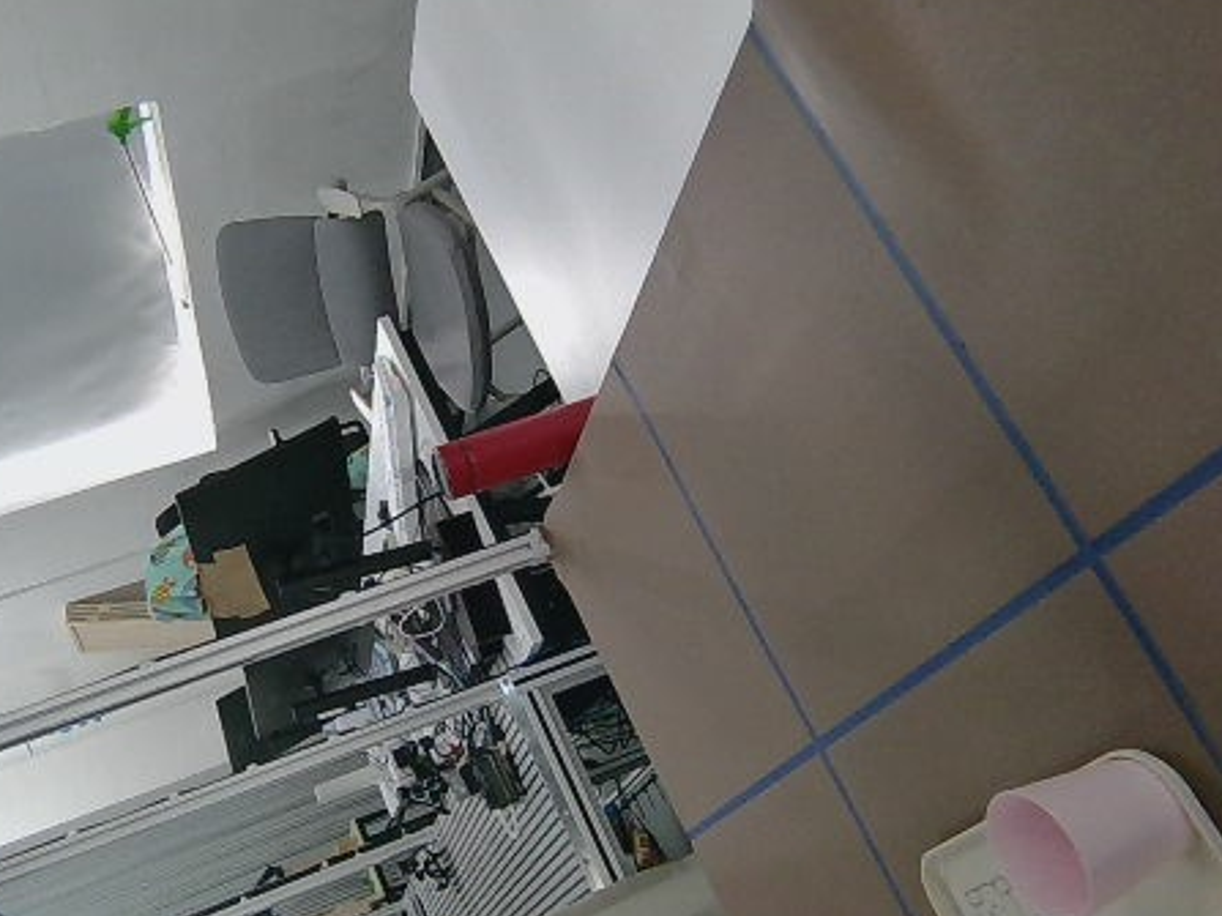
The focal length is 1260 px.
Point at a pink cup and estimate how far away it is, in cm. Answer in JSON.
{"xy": [1075, 838], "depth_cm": 64.7}
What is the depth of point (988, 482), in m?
0.75
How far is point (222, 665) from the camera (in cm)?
145.1
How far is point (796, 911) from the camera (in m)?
1.21
